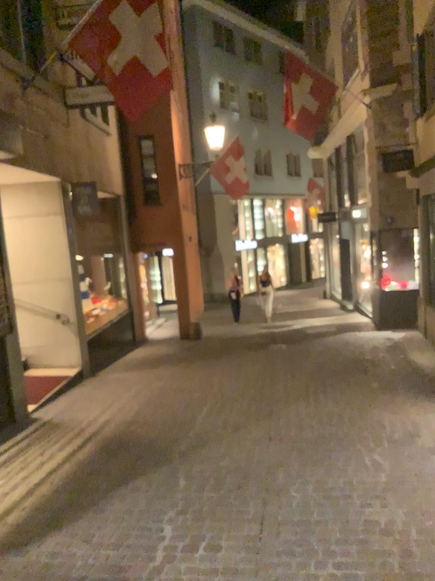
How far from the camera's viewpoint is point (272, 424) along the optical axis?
4852 millimetres

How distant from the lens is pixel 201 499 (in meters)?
3.35

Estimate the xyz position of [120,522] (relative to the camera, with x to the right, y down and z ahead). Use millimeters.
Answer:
(-614, 1510, 3111)

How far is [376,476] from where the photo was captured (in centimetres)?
352

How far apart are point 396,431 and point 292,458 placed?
3.56ft

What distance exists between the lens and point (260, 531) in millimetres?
2895

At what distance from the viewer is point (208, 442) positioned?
14.7ft

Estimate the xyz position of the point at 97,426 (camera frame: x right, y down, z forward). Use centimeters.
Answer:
(-121, 145, 497)

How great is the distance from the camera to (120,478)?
3771mm

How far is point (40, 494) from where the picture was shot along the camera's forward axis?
11.7ft

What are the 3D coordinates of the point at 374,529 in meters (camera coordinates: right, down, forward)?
(0.92, 1.42, 2.85)

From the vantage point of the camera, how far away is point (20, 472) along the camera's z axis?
3.98 meters

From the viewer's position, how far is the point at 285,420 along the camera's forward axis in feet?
16.2

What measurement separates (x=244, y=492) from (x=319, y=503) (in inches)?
20.8
